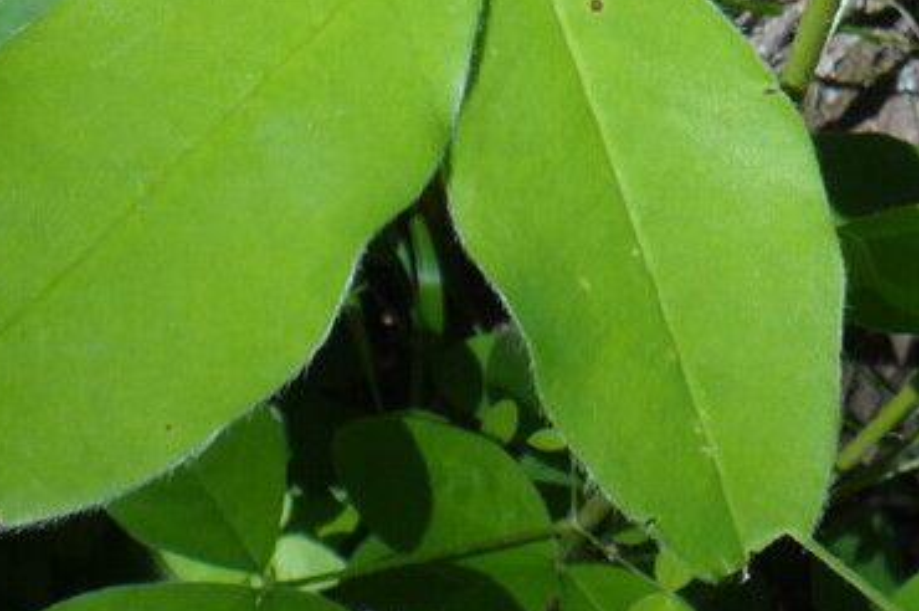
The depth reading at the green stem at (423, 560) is 10 inches.
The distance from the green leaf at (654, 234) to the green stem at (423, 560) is 3 inches.
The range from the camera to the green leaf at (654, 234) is 7 inches.
